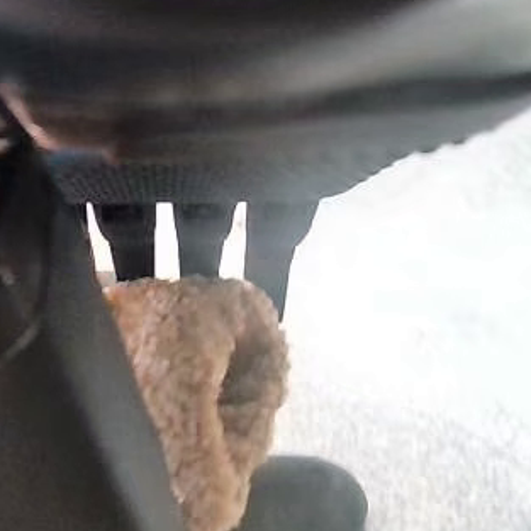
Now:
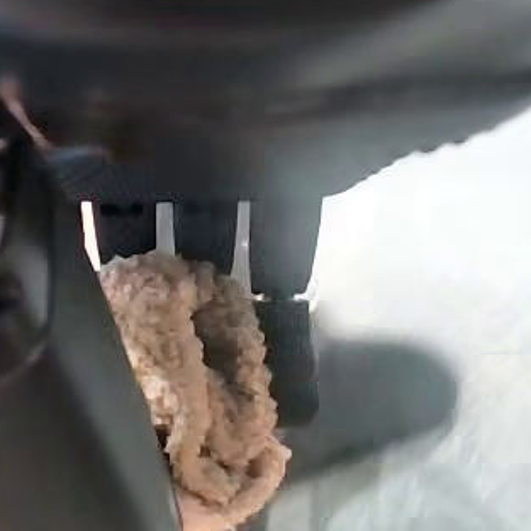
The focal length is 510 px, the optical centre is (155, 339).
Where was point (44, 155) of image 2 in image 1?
on the gripper
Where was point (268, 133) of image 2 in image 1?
on the gripper
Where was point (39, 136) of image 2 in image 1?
on the gripper
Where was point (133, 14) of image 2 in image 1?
on the gripper
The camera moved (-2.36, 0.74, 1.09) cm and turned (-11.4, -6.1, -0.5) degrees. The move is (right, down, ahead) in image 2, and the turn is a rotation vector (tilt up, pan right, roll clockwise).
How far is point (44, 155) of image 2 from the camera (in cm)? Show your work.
Same point in image 1: it moves with the camera, so can't triangulate
Estimated depth ≈ 6.6 cm
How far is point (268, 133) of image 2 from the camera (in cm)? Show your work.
Same point in image 1: it moves with the camera, so can't triangulate
Estimated depth ≈ 5.8 cm
